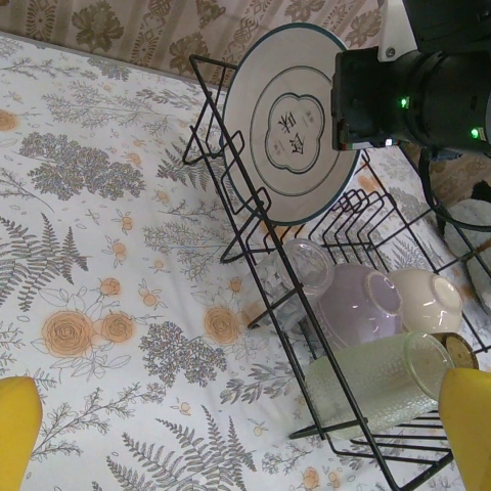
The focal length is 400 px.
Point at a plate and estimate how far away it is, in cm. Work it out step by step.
Location: (277, 102)
Edges: (276, 29), (303, 222)
Span in pixels = sqrt((303 - 276)**2 + (222 - 29)**2) = 195 px
True span ~ 19.6 cm
Depth = focal length * true span / span in pixels = 400 * 19.6 / 195 = 40.2 cm
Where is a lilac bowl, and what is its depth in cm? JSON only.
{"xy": [359, 311], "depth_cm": 39.5}
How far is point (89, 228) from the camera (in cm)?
39.0
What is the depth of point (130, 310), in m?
0.365
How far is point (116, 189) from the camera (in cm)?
43.3
